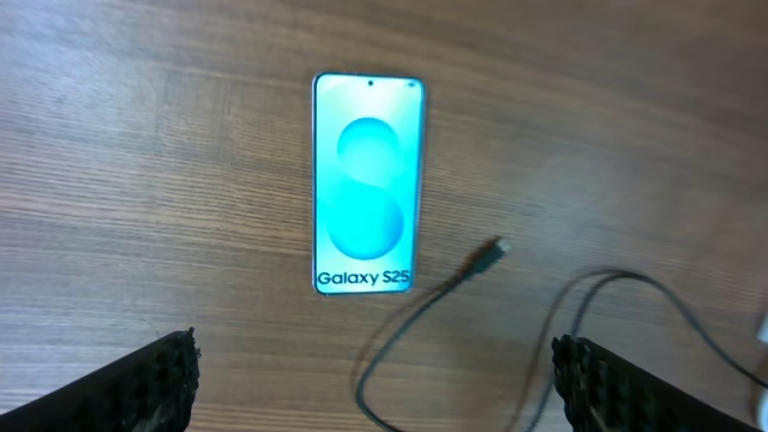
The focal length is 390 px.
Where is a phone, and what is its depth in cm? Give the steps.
Location: (369, 106)
Endpoints: (368, 292), (369, 76)
Size in the image = √((369 − 368)² + (292 − 76)²) = 216 px
True size ≈ 14.2 cm
Depth = focal length × true size ÷ size in the image = 390 × 14.2 ÷ 216 = 25.6 cm
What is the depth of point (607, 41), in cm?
26.9
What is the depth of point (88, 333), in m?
0.25
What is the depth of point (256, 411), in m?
0.29
